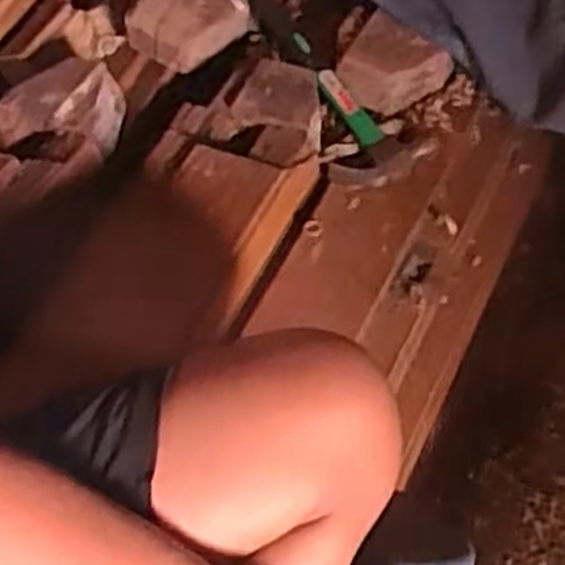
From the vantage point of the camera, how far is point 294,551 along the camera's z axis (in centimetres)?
49.1

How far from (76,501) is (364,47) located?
55.9cm

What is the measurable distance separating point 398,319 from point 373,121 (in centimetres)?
20.7

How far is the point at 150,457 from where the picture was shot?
483 mm

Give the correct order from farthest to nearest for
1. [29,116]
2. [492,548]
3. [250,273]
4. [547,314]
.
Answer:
[547,314], [492,548], [29,116], [250,273]

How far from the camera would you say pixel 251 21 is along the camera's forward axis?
0.935 meters

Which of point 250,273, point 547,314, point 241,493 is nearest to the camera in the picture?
point 241,493

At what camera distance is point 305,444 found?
495 mm

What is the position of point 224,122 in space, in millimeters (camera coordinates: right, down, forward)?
(-51, -140, 840)

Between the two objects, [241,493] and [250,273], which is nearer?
[241,493]

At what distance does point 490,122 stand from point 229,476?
53.2 centimetres

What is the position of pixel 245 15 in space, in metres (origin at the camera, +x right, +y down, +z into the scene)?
(-0.034, -0.254, 0.911)

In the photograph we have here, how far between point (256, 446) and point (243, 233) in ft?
0.997

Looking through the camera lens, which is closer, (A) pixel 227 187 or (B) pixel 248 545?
(B) pixel 248 545

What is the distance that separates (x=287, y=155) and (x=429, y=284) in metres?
0.160

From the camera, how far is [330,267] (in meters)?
0.804

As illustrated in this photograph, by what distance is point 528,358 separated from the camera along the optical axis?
1.087 metres

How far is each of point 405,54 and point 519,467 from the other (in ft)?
1.546

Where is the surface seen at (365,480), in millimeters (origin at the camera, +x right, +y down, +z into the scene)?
(46, 108, 503)

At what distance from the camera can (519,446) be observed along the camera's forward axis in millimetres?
1032

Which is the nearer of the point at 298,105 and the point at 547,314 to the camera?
the point at 298,105

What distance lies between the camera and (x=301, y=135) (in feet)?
2.645

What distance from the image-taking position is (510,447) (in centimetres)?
103.3
